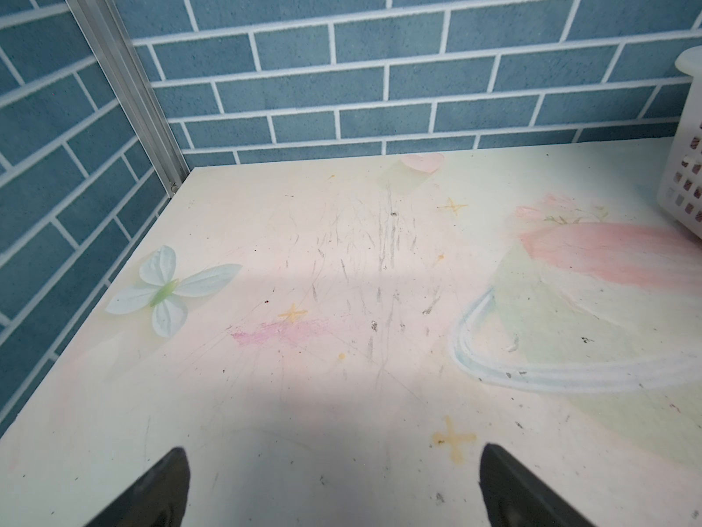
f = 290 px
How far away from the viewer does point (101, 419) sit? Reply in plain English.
182mm or so.
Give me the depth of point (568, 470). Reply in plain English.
Point (568, 470) sits about 157mm away.
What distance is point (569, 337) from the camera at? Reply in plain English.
Close to 213mm.
